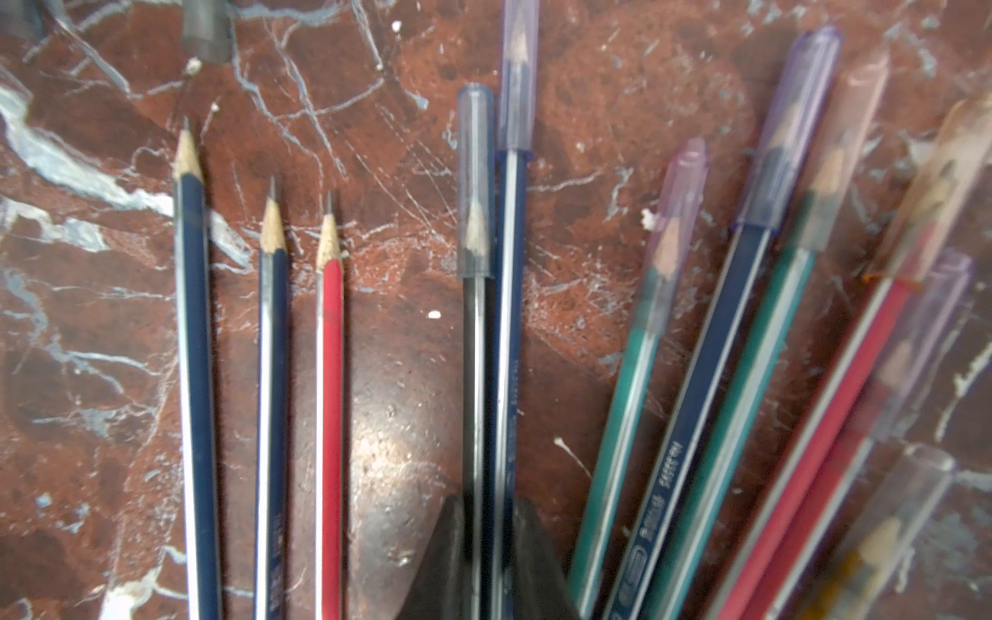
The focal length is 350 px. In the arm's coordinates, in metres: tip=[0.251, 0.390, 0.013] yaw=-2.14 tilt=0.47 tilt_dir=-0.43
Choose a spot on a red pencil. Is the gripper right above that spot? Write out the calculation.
Red pencil: pixel (328, 522)
Going straight down, the gripper lands at: (487, 511)
Error right in the picture ≈ -0.044 m
Error up in the picture ≈ -0.004 m
Picture right, in the arm's axes = (cos(yaw), sin(yaw)) = (cos(-2.14), sin(-2.14)) = (-0.539, -0.842)
Picture up, in the arm's axes = (-sin(yaw), cos(yaw)) = (0.842, -0.539)
Move = error right * picture right + error up * picture up = -0.044 * (-0.539, -0.842) + (-0.004) * (0.842, -0.539) = (0.020, 0.039) m
Target = tip + move = (0.251, 0.390) + (0.020, 0.039) = (0.271, 0.429) m
Distance to move = sqrt(0.020^2 + 0.039^2) = 0.044 m
Lined up (within 0.02 m)? 0.044 >= 0.02, so no
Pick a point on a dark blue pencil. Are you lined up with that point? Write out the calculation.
Dark blue pencil: pixel (187, 177)
Going straight down, the gripper lands at: (487, 511)
Error right in the picture ≈ -0.084 m
Error up in the picture ≈ 0.084 m
Picture right, in the arm's axes = (cos(yaw), sin(yaw)) = (cos(-2.14), sin(-2.14)) = (-0.539, -0.842)
Picture up, in the arm's axes = (-sin(yaw), cos(yaw)) = (0.842, -0.539)
Move = error right * picture right + error up * picture up = -0.084 * (-0.539, -0.842) + 0.084 * (0.842, -0.539) = (0.116, 0.025) m
Target = tip + move = (0.251, 0.390) + (0.116, 0.025) = (0.367, 0.415) m
Distance to move = sqrt(0.116^2 + 0.025^2) = 0.119 m
Lined up (within 0.02 m)? 0.119 >= 0.02, so no
